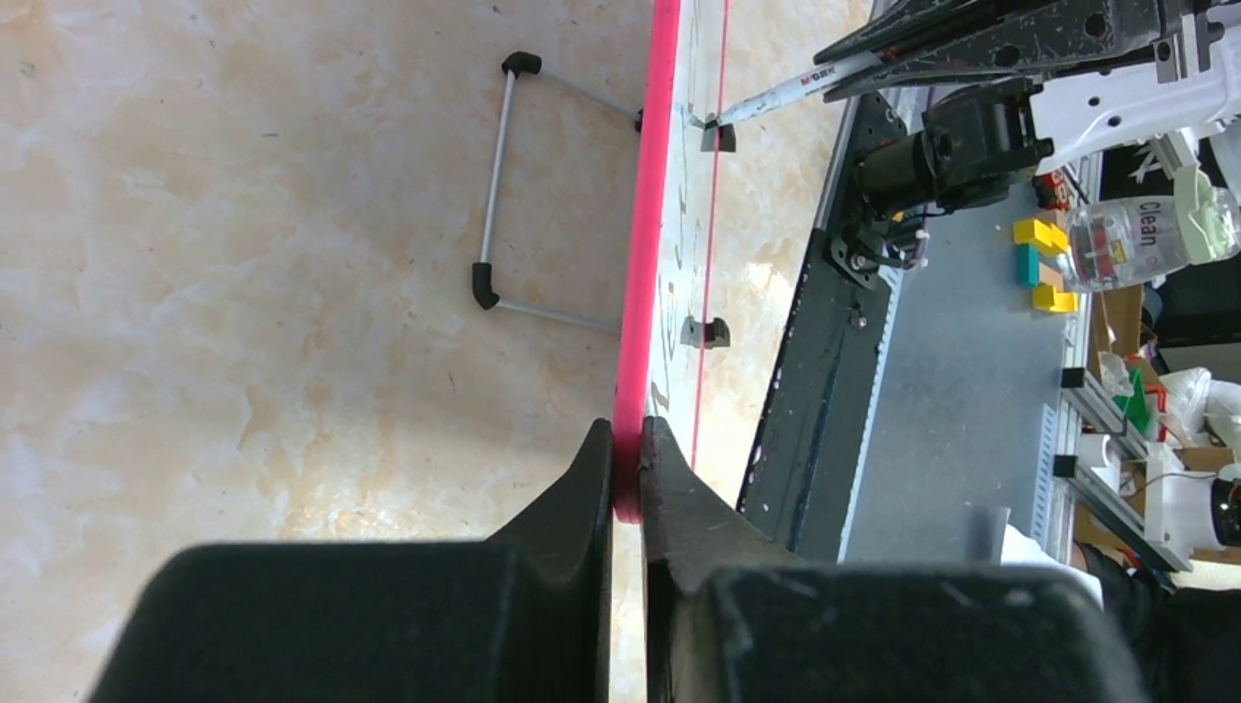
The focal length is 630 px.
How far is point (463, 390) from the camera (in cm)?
34.2
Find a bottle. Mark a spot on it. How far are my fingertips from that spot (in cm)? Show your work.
Where the fingertips would meet: pixel (631, 434), depth ~ 14.9 cm
Bottle: pixel (1139, 237), depth ~ 81.0 cm
Ahead = object depth - fingertip depth = 81.0 - 14.9 = 66.1 cm
Right of the fingertips ~ 65.9 cm
Down from the fingertips ~ -16.7 cm
Straight-line distance = sqrt(ahead**2 + right**2 + down**2) = sqrt(66.1**2 + 65.9**2 + (-16.7)**2) = 94.8 cm
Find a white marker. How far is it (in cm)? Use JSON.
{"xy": [815, 81], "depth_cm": 27.7}
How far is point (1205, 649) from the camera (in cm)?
89.9
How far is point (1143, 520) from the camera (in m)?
0.923
